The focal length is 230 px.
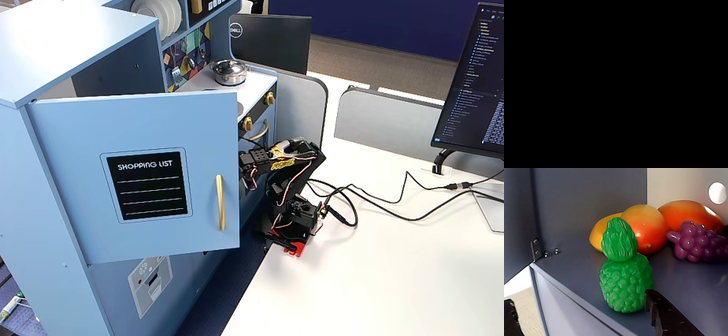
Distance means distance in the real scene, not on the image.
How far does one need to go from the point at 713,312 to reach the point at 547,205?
24.0 cm

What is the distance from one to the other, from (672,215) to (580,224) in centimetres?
13.7

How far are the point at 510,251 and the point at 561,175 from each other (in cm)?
11.9

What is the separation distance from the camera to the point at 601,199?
0.354 meters

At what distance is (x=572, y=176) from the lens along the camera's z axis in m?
0.312

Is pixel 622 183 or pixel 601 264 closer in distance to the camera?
pixel 601 264

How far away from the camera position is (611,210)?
373 mm

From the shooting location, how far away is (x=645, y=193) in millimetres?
414

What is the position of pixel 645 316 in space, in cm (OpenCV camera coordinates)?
(1.6, 5.1, 17.6)

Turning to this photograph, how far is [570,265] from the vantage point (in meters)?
0.280

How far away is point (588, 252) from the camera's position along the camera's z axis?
0.311 metres

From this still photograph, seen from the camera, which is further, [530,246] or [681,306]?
[530,246]

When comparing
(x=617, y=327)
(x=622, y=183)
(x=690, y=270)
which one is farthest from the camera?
(x=622, y=183)

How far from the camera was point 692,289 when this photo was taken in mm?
205

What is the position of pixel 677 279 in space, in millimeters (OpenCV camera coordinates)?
(52, 28, 224)

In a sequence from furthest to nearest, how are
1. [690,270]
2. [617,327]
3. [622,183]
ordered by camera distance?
[622,183]
[690,270]
[617,327]

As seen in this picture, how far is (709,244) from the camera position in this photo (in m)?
0.243

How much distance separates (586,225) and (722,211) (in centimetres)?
19.9

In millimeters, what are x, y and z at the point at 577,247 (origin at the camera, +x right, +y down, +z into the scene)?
(-67, -5, 330)

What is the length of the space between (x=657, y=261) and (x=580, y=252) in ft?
0.363

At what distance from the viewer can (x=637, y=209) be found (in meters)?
0.274

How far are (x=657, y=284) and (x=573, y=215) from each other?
6.94 inches

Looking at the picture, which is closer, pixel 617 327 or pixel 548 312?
pixel 617 327
